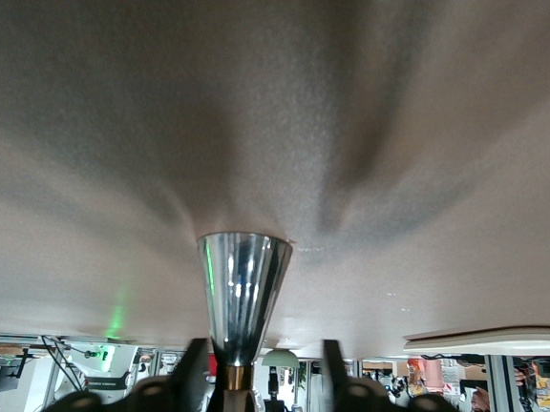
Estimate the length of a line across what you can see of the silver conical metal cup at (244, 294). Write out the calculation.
Actual size ≈ 5.1 cm
Opposite edges: (244, 233), (244, 365)
Apparent size = 365 - 233 = 132 px
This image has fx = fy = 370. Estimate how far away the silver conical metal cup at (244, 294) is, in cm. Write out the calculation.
Depth = focal length · actual size / apparent size = 370 · 5.1 / 132 = 14.3 cm
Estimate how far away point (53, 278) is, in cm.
23.8
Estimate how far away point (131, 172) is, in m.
0.098
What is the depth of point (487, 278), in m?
0.190
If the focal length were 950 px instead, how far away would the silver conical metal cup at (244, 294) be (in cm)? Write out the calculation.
Depth = focal length · actual size / apparent size = 950 · 5.1 / 132 = 36.7 cm
